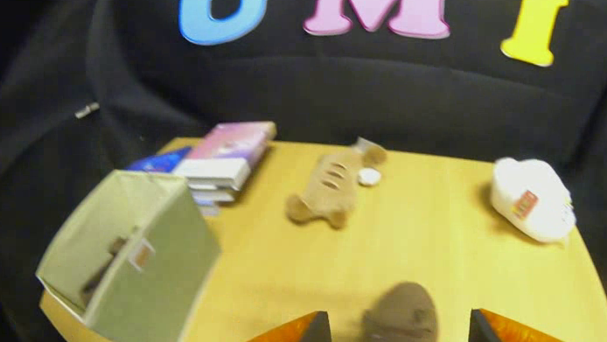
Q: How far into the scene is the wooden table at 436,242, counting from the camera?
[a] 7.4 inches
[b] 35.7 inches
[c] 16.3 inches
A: [c]
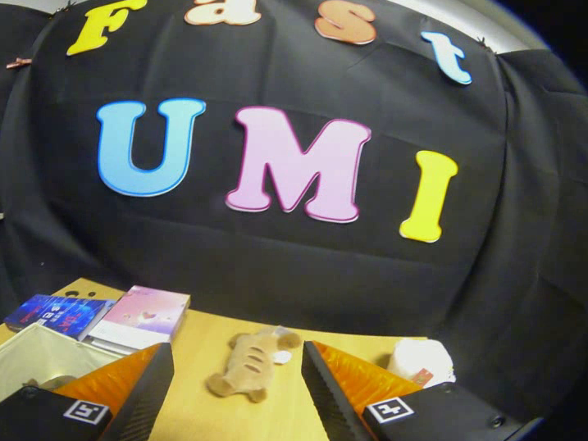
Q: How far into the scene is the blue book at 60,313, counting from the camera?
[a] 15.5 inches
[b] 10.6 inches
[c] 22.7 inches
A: [a]
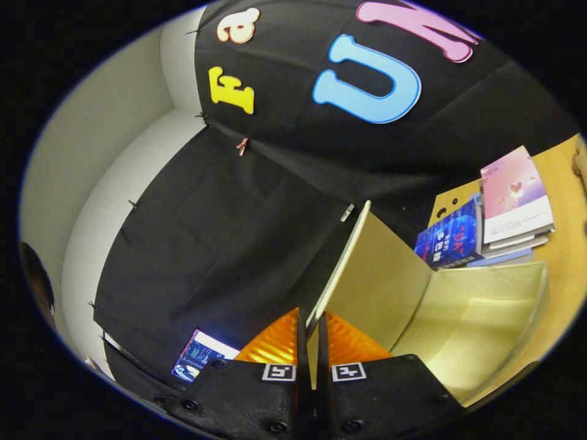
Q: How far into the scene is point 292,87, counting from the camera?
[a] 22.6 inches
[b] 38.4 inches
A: [a]
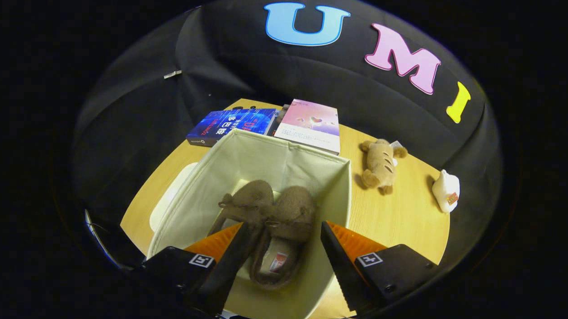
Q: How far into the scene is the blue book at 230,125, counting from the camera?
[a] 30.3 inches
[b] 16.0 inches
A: [b]
